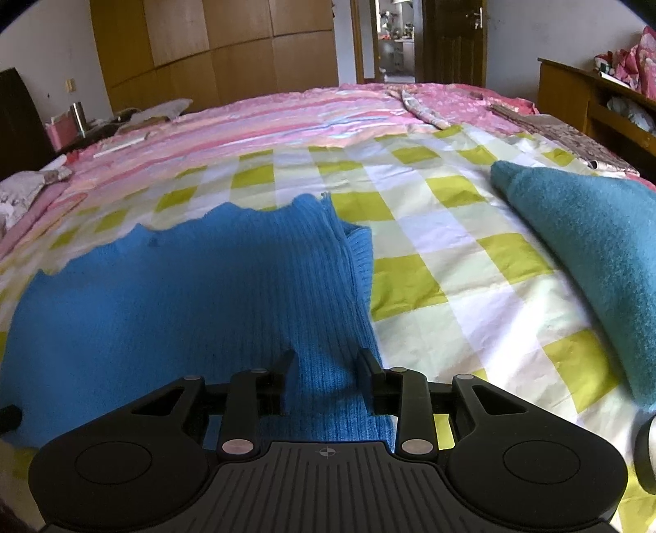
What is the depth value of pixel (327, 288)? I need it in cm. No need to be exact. 20 centimeters.
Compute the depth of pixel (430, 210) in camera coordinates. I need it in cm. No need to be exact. 30 centimeters.
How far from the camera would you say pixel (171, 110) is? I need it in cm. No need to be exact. 112 centimeters.
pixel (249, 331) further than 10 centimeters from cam Yep.
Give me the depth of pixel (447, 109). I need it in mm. 680 millimeters.
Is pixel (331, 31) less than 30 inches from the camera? Nope.
